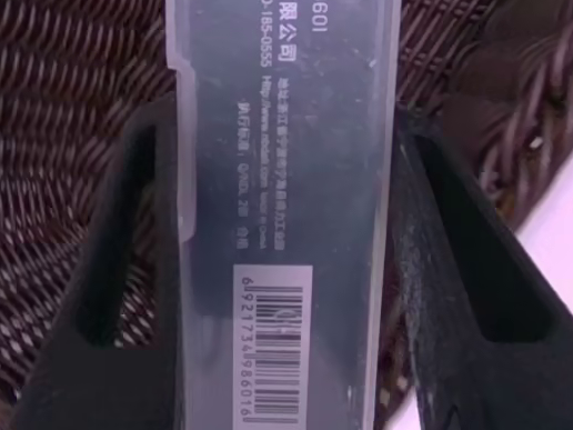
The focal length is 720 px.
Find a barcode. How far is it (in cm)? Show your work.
Location: (271, 286)
Endpoints: (235, 352), (308, 354)
Apparent size = sqrt((308 - 235)^2 + (354 - 352)^2) = 73 px
True size ≈ 1.6 cm
Distance from the camera = focal length * true size / apparent size = 720 * 1.6 / 73 = 15.8 cm
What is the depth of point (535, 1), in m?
0.209
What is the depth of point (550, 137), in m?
0.164
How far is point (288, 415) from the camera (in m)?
0.157
